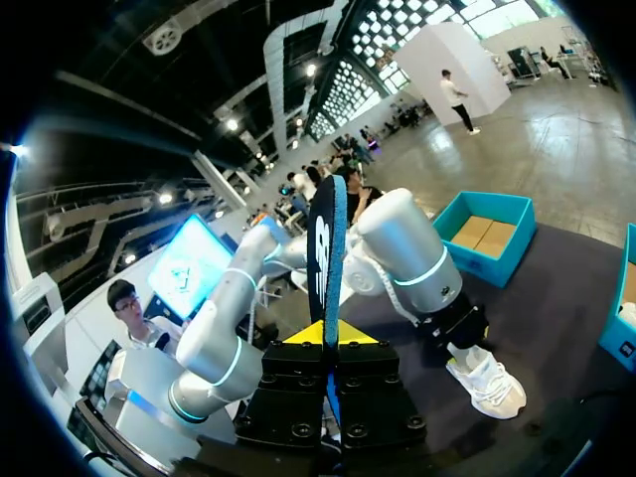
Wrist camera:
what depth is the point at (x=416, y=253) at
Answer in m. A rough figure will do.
0.26 meters.
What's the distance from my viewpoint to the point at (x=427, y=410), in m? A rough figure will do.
That's 0.38 meters.
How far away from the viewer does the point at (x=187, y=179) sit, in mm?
It's roughly 5679 millimeters from the lens.
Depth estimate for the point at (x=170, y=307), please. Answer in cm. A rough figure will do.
Somewhere near 178 centimeters.
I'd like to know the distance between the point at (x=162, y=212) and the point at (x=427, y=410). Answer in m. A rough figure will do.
About 7.80 meters, straight-line.
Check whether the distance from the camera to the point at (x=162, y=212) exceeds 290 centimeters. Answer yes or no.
Yes
